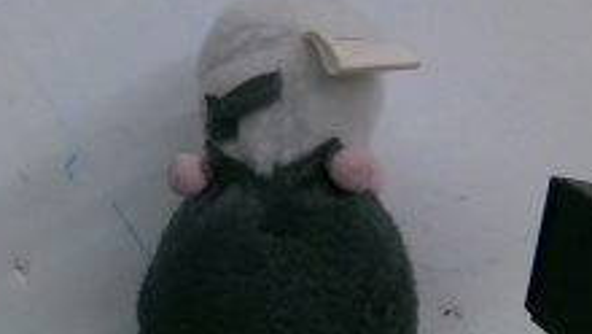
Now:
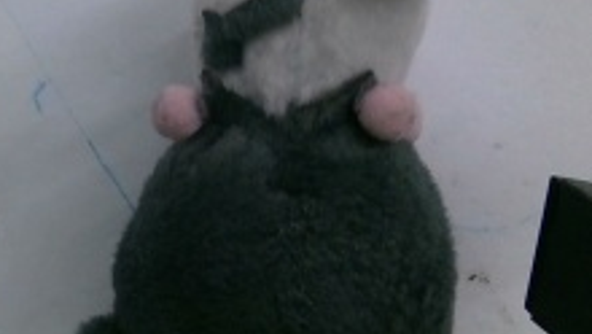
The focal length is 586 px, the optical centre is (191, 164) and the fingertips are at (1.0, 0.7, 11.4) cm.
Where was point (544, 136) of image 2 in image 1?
[503, 187]
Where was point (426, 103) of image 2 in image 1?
[390, 163]
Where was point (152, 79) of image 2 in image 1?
[165, 150]
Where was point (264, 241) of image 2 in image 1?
[257, 272]
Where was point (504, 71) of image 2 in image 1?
[463, 134]
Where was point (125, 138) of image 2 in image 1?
[144, 199]
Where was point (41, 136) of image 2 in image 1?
[73, 199]
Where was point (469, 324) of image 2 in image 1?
out of view
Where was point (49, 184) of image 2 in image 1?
[80, 240]
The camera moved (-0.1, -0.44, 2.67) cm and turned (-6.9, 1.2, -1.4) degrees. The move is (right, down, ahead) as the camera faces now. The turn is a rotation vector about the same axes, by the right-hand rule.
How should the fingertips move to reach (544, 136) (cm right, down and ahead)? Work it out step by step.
Match in image 1: (503, 187)
Lens distortion: small
Without the rotation = (503, 187) rotated by (6.9, -1.2, 1.4) degrees = (488, 124)
Shift in x = 488 − 544 = -56 px
Pixels from centre = 488 − 191 = 297 px
Depth = (focal length × move right − pixels from centre × move ahead) ÷ shift = (586 × (-0.1) − 297 × 2.67) ÷ (-56) = (-58.6 − 792.99) ÷ (-56) = -851.59 ÷ (-56) = 15.2 cm
Right of the camera = (x − centre x) × depth ÷ focal length = (544 − 191) × 15.2 ÷ 586 = 9.2 cm
Down from the camera = (y − centre y) × depth ÷ focal length = (136 − 164) × 15.2 ÷ 586 = -0.7 cm
Offset = (right, down, depth) − fingertips = (9.2, -0.7, 15.2) − (1.0, 0.7, 11.4) = (8.2, -1.4, 3.8) cm
Would closing now pinch that exact spot? no
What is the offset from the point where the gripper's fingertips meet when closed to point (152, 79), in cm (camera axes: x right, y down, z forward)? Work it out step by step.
Match in image 1: (165, 150)
Lens distortion: small
Without the rotation = (165, 150) rotated by (6.9, -1.2, 1.4) degrees = (154, 78)
Shift in x = 154 − 152 = 2 px, too small to triangulate
Depth by eye ≈ 15.3 cm
Right of the camera = (x − centre x) × depth ÷ focal length = (152 − 191) × 15.3 ÷ 586 = -1.0 cm
Down from the camera = (y − centre y) × depth ÷ focal length = (79 − 164) × 15.3 ÷ 586 = -2.2 cm
Offset = (right, down, depth) − fingertips = (-1.0, -2.2, 15.3) − (1.0, 0.7, 11.4) = (-2.0, -2.9, 3.9) cm
Would closing now pinch that exact spot? no
